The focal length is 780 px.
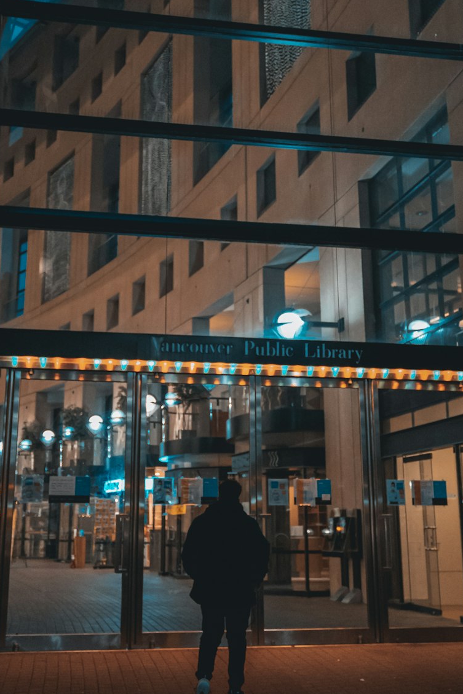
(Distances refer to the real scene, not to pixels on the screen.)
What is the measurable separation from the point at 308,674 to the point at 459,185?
6884 mm

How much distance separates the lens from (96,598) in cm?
917

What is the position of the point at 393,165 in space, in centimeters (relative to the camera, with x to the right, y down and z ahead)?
(233, -261, 1146)

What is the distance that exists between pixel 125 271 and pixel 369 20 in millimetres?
5654

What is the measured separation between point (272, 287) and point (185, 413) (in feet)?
6.78

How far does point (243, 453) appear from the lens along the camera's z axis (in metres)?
9.74

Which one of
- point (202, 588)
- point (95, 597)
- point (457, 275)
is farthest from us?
point (457, 275)

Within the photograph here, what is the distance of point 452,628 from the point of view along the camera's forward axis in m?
9.52

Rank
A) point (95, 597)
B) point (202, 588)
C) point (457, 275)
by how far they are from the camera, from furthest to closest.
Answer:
1. point (457, 275)
2. point (95, 597)
3. point (202, 588)

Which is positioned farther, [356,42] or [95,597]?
[356,42]

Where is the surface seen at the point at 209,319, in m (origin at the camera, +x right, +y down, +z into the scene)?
(-0.29, -0.36, 10.48)

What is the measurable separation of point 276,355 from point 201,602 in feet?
12.9

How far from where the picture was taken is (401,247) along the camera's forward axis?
34.3 feet

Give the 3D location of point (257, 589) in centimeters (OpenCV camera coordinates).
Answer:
(30, 287, 911)

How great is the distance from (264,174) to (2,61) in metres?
3.88

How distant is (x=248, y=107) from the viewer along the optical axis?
1175 centimetres

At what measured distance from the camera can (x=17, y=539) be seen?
8.77m

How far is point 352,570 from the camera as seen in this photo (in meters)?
10.1

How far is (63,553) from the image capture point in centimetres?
865

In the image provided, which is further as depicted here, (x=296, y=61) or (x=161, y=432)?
(x=296, y=61)

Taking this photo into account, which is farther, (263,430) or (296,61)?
(296,61)

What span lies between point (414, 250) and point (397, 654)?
507 centimetres

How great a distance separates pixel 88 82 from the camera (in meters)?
11.2
